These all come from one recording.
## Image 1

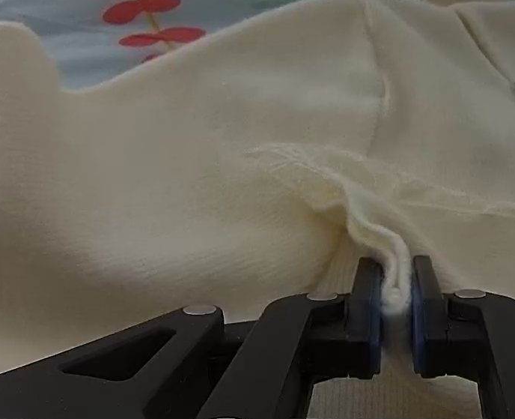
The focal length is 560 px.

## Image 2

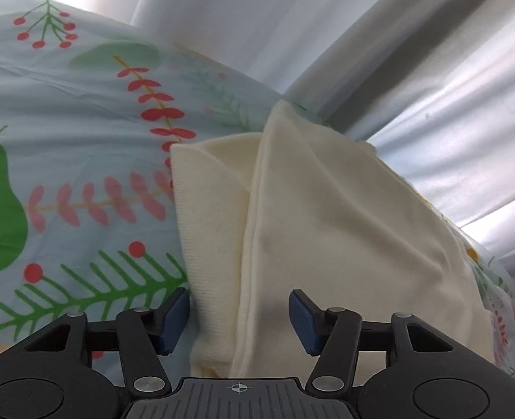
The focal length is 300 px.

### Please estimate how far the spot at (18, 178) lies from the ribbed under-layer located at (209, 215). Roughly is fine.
Somewhere around 5 inches.

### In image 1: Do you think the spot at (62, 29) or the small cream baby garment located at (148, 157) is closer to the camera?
The small cream baby garment located at (148, 157) is the nearer one.

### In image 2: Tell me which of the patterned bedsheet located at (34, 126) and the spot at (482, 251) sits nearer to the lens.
The patterned bedsheet located at (34, 126) sits closer.

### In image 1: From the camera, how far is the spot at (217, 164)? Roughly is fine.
Its depth is about 7 inches.

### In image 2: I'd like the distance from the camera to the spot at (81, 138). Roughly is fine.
Approximately 7 inches.

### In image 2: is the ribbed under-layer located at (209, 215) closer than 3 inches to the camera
no

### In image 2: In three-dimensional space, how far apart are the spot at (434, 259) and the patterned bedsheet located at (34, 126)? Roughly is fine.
Roughly 16 inches in a straight line.

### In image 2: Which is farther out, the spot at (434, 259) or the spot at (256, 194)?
the spot at (434, 259)

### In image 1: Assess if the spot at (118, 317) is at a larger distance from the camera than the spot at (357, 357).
yes

